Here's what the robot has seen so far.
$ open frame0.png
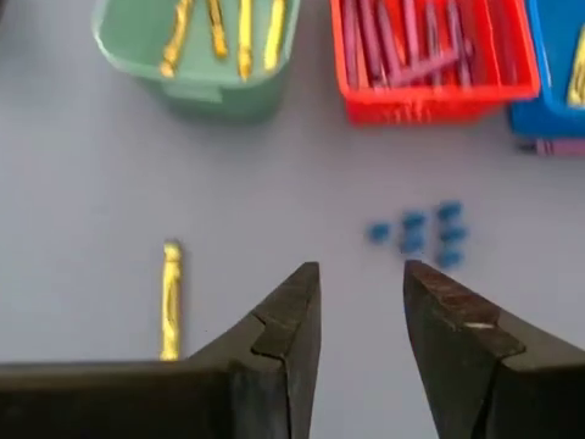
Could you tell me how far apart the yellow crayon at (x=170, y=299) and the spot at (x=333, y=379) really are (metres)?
0.104

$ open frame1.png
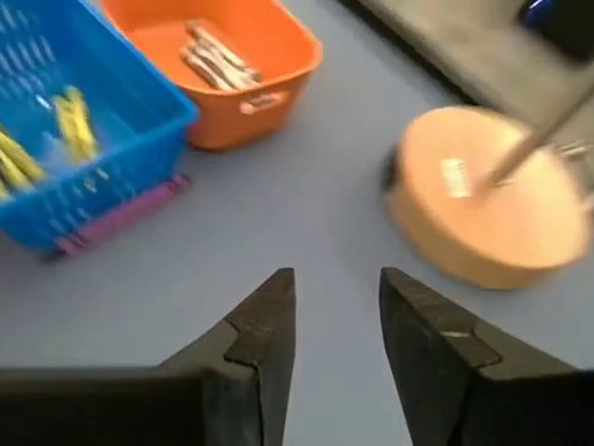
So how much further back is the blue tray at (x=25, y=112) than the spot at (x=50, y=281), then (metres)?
0.051

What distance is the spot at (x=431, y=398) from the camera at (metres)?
0.078

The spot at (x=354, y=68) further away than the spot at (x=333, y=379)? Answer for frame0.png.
Yes.

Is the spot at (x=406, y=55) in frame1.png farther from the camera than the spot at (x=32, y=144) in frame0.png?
Yes.

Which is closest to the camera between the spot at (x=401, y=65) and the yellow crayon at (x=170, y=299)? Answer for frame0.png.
yellow crayon at (x=170, y=299)

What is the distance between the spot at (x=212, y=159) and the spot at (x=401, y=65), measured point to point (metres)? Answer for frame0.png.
0.144

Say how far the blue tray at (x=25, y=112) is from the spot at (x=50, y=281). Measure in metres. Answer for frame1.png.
0.122

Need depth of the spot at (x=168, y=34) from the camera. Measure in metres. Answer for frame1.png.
0.328

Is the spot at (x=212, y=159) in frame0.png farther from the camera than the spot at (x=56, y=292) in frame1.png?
Yes.

